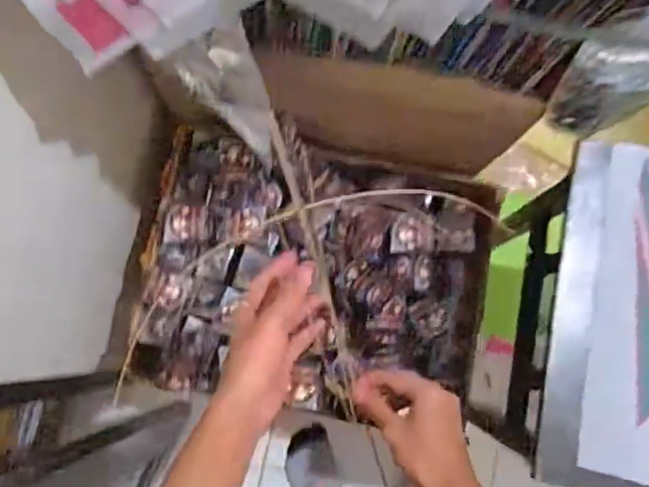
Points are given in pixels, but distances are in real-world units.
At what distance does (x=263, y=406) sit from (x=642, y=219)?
0.493 metres

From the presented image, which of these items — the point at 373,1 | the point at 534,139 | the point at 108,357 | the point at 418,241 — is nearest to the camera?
the point at 373,1

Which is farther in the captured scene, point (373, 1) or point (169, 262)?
point (169, 262)

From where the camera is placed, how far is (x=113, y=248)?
41.49 inches

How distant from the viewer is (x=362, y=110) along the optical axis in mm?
948

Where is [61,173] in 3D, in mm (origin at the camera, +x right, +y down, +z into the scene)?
(-341, -91, 814)

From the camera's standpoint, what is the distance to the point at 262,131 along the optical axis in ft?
2.463

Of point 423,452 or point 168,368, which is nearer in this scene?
point 423,452

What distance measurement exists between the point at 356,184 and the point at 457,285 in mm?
276

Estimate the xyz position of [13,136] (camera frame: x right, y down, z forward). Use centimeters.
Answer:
(-36.3, -12.5, 73.3)

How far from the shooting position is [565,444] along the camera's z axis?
70.3 cm

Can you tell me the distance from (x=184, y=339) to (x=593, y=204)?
2.077 ft

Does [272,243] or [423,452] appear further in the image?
[272,243]

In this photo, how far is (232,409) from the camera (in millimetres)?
504

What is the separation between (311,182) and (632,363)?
50.9cm

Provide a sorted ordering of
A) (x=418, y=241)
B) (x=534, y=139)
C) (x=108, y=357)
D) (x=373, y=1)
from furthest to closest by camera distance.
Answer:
(x=534, y=139) → (x=108, y=357) → (x=418, y=241) → (x=373, y=1)

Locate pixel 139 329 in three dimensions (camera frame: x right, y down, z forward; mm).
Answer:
(-298, 139, 1013)

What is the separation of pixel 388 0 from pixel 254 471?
1.142 meters

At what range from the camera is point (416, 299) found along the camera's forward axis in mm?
1014

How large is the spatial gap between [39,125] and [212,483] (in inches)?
18.86

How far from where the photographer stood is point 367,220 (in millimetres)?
975

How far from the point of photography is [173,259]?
0.991 metres

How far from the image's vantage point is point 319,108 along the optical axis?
962 mm
